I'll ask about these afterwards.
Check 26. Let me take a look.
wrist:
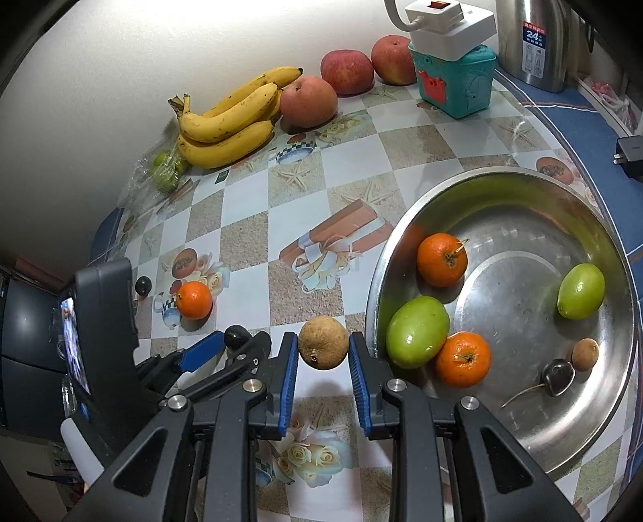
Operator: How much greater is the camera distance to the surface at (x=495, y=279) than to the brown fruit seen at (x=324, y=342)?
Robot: 1.6 in.
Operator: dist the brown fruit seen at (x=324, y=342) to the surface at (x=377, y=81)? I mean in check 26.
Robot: 14.6 in.
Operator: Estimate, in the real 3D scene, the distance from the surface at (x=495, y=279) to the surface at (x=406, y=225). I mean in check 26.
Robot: 3.2 in.
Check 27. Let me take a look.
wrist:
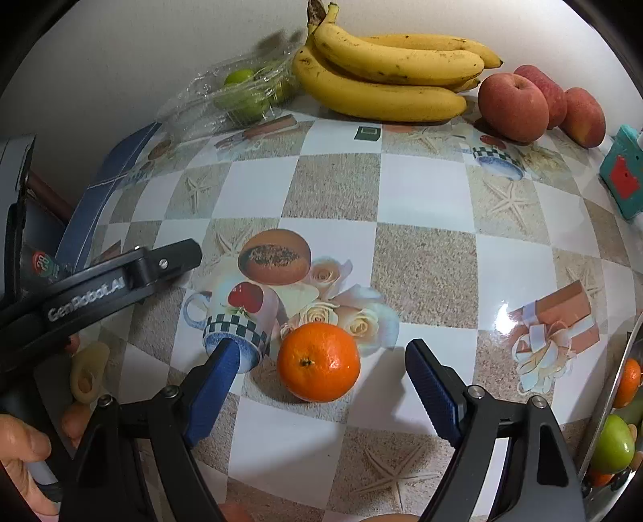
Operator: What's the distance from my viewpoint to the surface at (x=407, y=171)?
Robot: 6.3 in.
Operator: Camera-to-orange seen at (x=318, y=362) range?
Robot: 3.9 in.
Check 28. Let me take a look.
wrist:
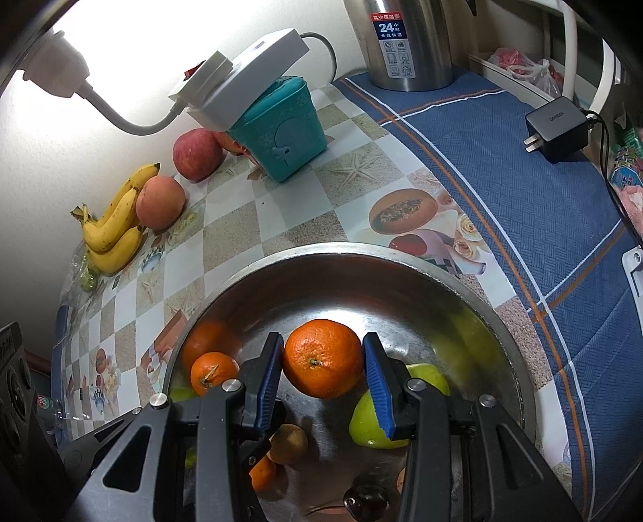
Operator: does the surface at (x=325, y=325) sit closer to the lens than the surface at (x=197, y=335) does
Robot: Yes.
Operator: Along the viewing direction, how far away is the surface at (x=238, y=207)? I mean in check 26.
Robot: 10.6 in.
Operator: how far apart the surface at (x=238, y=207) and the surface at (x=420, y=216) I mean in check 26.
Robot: 8.0 in.
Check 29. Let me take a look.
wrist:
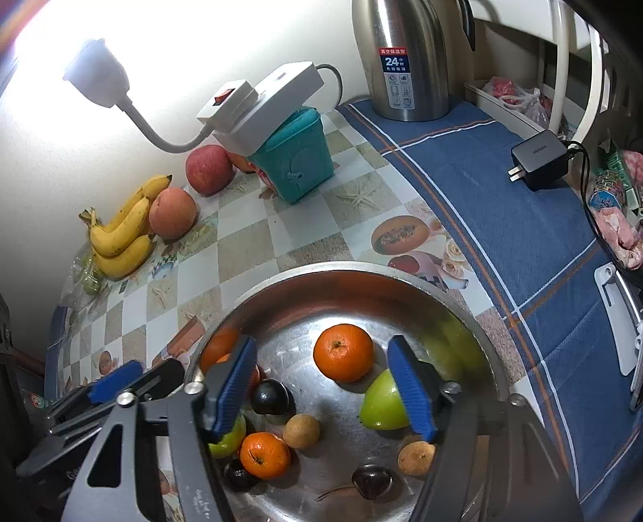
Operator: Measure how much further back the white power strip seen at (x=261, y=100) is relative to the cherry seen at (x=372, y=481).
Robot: 2.2 in.
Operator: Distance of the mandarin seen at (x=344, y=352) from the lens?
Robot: 5.7 in.
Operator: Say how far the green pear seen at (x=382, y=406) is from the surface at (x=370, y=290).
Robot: 3.1 in.
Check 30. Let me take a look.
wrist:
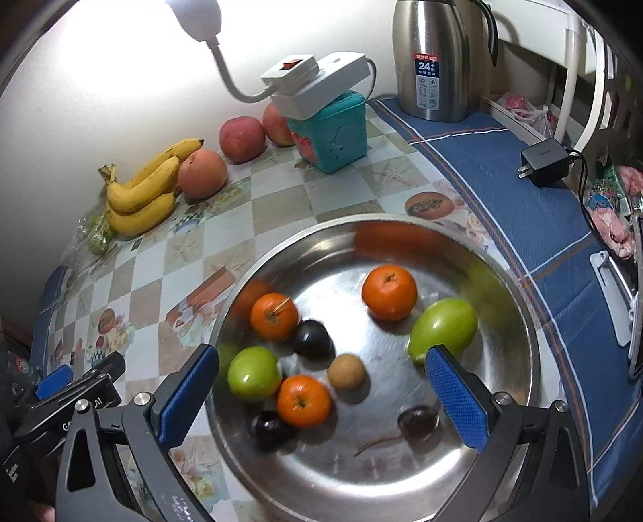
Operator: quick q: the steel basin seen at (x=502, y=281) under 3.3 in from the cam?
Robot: No.
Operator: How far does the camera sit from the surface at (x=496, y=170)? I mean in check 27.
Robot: 5.7 in.
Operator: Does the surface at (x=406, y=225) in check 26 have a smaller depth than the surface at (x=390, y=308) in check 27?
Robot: No.
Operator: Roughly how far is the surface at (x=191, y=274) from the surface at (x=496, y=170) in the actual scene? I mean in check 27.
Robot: 10.0 in.
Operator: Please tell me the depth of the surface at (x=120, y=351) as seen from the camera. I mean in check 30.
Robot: 8.7 in.
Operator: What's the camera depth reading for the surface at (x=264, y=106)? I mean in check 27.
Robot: 8.3 in.
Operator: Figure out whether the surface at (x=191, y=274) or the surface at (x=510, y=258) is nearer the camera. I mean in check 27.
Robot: The surface at (x=510, y=258).
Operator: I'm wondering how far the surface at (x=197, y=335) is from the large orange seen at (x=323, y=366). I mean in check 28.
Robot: 4.2 in.
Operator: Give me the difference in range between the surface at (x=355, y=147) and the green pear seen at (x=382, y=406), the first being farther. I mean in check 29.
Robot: 6.3 in.
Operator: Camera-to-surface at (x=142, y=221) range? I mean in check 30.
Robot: 11.9 in.
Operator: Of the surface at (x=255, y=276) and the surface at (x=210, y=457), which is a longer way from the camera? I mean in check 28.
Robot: The surface at (x=255, y=276).
